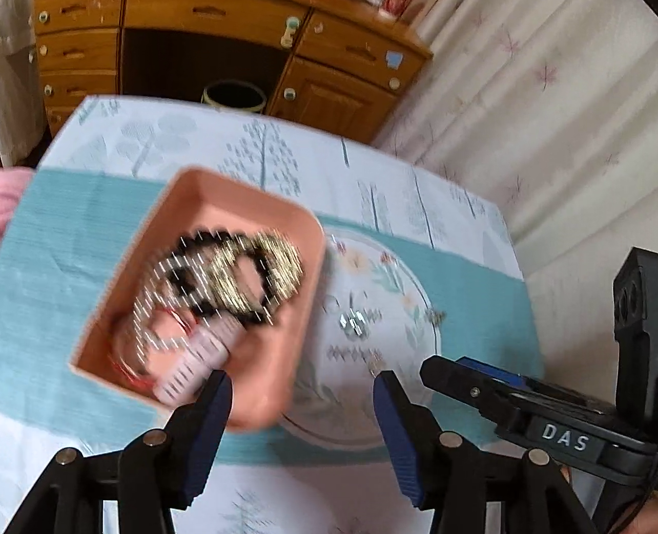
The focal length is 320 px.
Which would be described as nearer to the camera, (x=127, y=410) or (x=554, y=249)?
(x=127, y=410)

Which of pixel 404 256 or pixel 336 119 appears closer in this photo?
pixel 404 256

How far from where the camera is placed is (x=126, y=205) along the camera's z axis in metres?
0.23

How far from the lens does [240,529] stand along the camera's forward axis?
15.8 centimetres

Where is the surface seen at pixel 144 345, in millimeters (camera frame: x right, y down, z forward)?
(-129, 53, 190)

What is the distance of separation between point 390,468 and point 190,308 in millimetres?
208

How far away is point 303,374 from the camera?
235 mm

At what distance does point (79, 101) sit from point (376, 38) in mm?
946

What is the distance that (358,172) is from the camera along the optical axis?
1.237ft

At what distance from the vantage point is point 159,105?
0.996 ft

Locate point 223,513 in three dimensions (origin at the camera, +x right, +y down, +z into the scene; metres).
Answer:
(-0.070, 0.169, 0.160)

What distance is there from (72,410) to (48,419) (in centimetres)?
2.2

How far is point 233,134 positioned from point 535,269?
48.9 cm

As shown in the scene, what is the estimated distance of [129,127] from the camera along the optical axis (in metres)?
0.27

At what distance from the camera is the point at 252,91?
1.08 metres

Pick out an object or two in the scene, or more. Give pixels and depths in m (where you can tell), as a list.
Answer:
- dark bin (232,98): 1.057 m
- floral plate (408,279): 0.329 m
- wooden desk (208,18)
- pink rectangular tray (264,378): 0.218 m
- tree-print cloth (280,530): 0.168 m

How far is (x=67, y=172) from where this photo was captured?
22.0 centimetres

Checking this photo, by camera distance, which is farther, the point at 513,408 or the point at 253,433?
the point at 253,433
